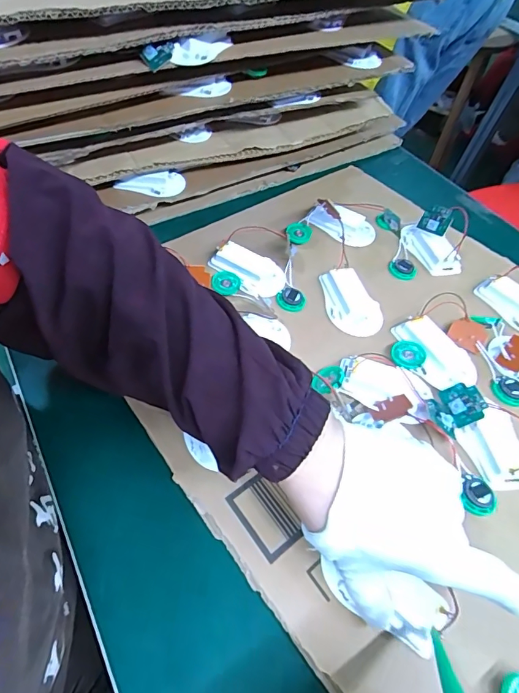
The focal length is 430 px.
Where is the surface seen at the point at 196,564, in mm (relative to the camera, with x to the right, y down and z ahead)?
(-44, 144, 299)

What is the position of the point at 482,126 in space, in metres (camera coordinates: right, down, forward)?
(0.692, -0.700, 1.393)

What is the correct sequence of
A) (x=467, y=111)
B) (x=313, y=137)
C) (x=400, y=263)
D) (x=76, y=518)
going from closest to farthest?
(x=76, y=518)
(x=400, y=263)
(x=313, y=137)
(x=467, y=111)

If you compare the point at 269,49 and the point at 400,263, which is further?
the point at 400,263

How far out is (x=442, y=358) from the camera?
405mm

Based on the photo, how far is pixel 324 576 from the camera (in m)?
0.30

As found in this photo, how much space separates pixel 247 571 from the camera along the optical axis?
30.1 cm

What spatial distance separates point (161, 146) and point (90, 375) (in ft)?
0.99

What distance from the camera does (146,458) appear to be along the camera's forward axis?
329 millimetres

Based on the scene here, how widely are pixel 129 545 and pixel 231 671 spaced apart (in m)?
0.10

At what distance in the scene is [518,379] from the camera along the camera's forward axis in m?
0.41

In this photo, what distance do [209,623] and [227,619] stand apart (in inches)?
0.45

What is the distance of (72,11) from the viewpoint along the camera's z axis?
0.28 metres

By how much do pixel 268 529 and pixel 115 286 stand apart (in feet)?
0.66

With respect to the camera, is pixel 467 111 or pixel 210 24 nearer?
pixel 210 24

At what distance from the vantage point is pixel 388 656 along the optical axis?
0.29m

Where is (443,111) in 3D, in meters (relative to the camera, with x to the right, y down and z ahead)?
(0.595, -0.779, 1.431)

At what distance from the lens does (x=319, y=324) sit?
42.4 cm

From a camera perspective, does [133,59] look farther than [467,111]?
No

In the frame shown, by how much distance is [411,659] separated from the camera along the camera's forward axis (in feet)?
0.94

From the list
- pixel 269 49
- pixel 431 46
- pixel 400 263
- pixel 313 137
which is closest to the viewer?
pixel 269 49

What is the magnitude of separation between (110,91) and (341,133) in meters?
0.30

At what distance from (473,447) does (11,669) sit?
1.089ft
